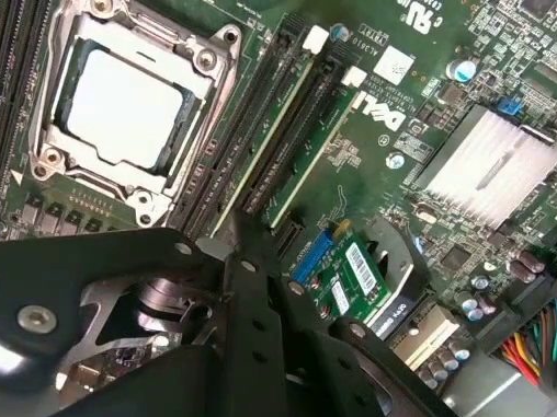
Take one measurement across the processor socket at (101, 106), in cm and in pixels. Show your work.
True size ≈ 7.7 cm
Opposite edges: (40, 92), (211, 131)
Size in the image = sqrt((211 - 40)^2 + (131 - 92)^2) = 175 px
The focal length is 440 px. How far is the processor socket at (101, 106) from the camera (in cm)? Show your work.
Depth = focal length * true size / size in the image = 440 * 7.7 / 175 = 19.4 cm
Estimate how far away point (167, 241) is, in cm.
12.0
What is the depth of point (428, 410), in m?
0.100
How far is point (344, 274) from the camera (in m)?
0.191
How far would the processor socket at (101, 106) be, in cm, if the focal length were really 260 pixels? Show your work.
Depth = focal length * true size / size in the image = 260 * 7.7 / 175 = 11.4 cm
